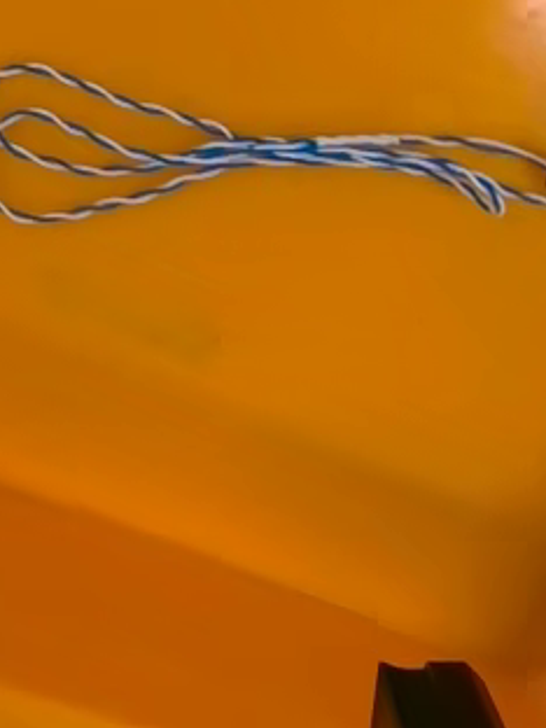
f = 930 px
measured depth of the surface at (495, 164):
9.4 inches.
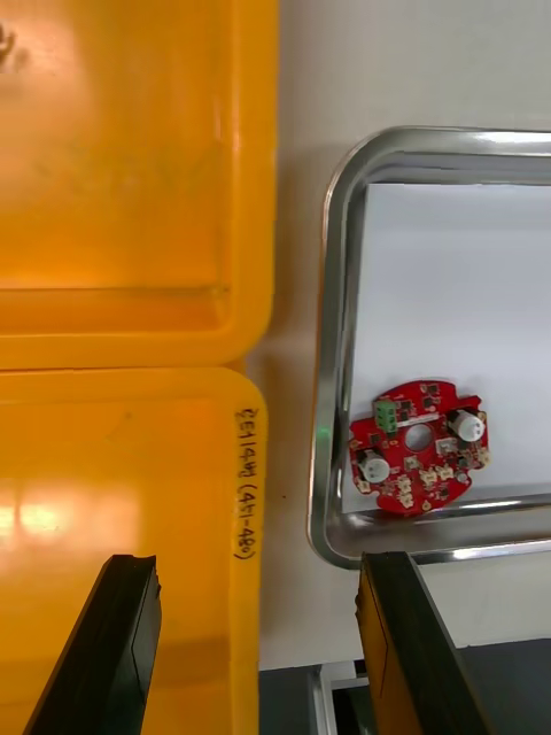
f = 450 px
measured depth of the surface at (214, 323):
7.7 inches.
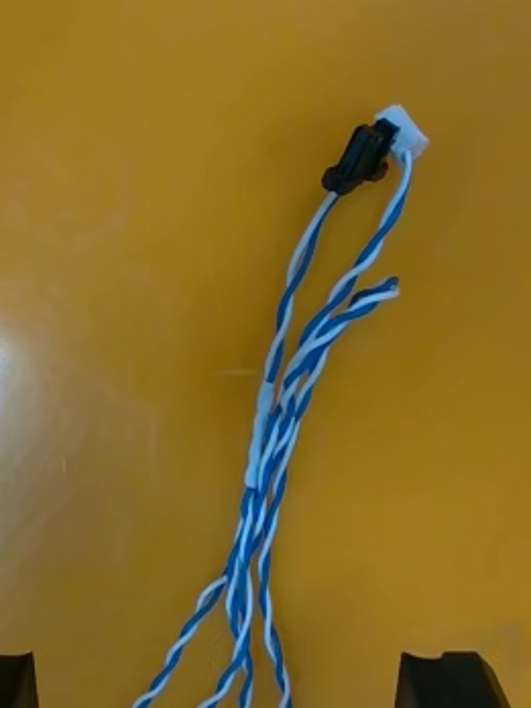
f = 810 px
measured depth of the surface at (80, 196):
5.4 inches.
